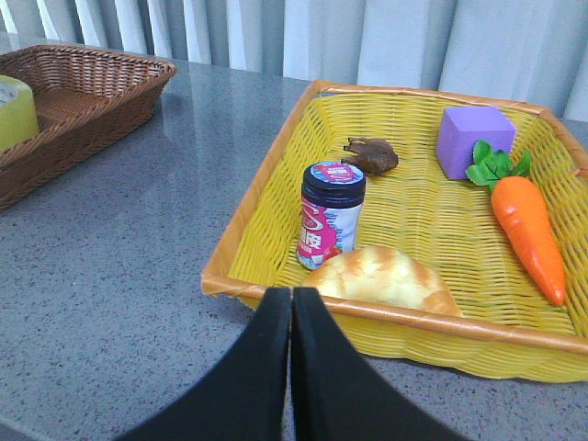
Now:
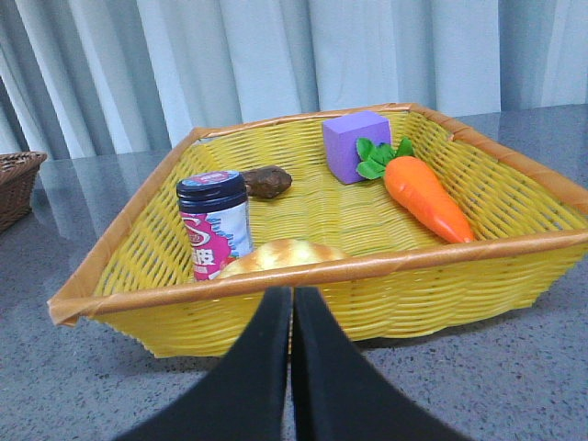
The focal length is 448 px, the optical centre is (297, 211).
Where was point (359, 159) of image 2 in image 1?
[472, 161]
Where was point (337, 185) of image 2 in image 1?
[440, 176]
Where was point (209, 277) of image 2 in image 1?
[312, 258]
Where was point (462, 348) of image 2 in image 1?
[521, 397]
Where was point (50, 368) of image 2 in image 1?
[170, 293]
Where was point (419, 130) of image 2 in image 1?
[543, 143]
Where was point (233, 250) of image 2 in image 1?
[339, 242]
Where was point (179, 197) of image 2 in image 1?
[305, 185]
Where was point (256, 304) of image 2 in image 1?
[360, 321]
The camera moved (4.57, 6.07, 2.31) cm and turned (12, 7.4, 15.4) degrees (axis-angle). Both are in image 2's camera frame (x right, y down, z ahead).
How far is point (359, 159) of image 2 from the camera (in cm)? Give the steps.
Match in image 1: (472, 161)
Lens distortion: small
Corrected for the turn = (472, 161) rotated by (-12, -7.4, -15.4) degrees = (401, 219)
Disparity in y = 219 - 159 = 60 px
Pixels from centre = 219 - 211 = 8 px
Depth = (focal length × move down - pixels from centre × move ahead) / disparity = (448 × 6.07 - 8 × 2.31) / 60 = (2719.36 - 18.48) / 60 = 2700.88 / 60 = 45.0 cm
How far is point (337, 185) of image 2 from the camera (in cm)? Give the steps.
Match in image 1: (440, 176)
Lens distortion: small
Corrected for the turn = (440, 176) rotated by (-12, -7.4, -15.4) degrees = (377, 241)
Disparity in y = 241 - 185 = 56 px
Pixels from centre = 241 - 211 = 30 px
Depth = (focal length × move down - pixels from centre × move ahead) / disparity = (448 × 6.07 - 30 × 2.31) / 56 = (2719.36 - 69.3) / 56 = 2650.06 / 56 = 47.3 cm
